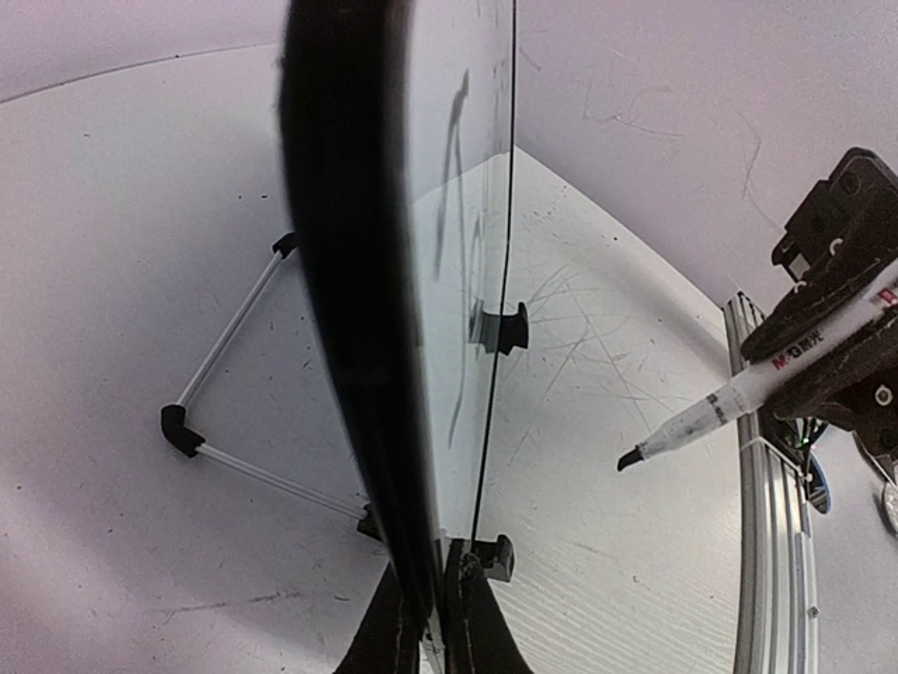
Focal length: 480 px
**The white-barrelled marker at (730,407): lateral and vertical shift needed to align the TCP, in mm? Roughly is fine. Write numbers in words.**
right: seventy millimetres; up: twenty-seven millimetres

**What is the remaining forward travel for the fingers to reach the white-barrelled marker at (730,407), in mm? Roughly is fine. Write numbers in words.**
nineteen millimetres

